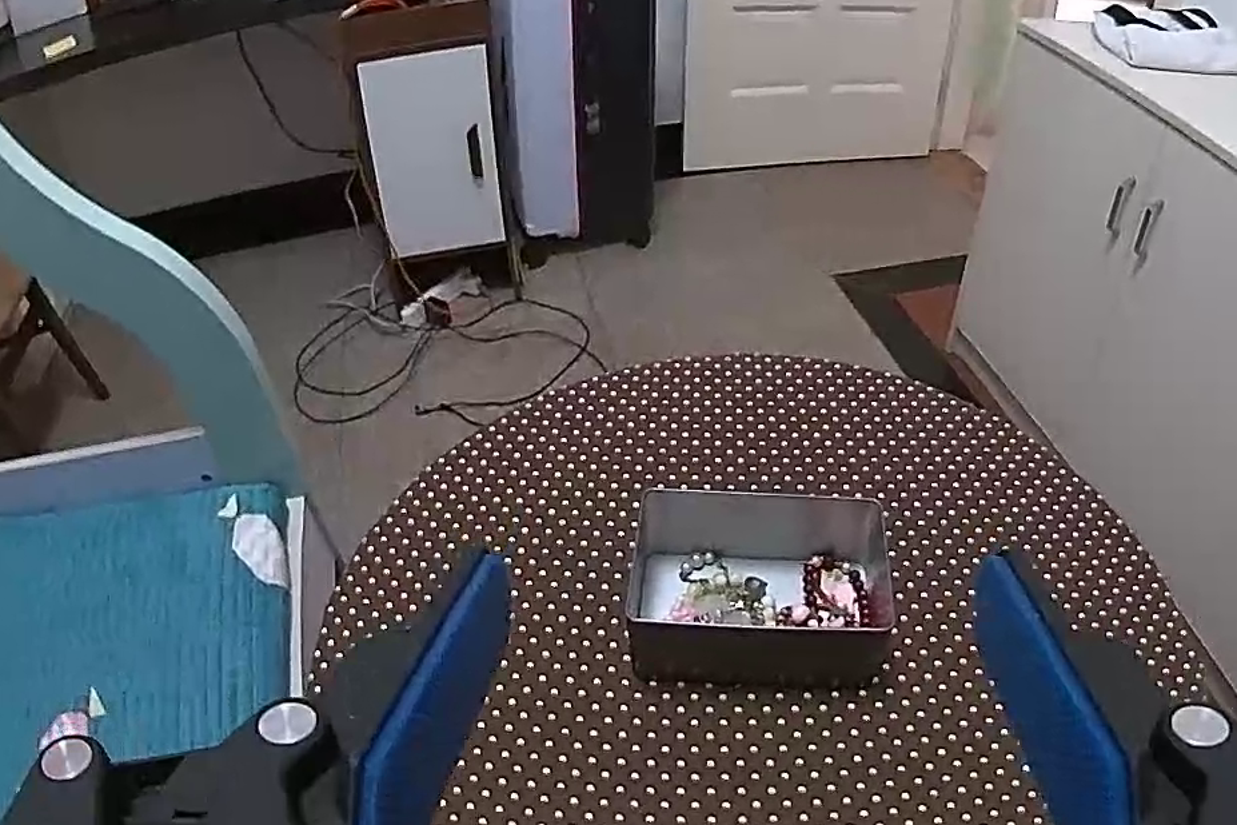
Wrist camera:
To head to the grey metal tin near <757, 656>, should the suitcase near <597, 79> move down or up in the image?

Down

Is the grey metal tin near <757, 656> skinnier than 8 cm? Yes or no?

No

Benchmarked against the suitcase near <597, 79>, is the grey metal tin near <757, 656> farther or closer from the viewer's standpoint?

Closer

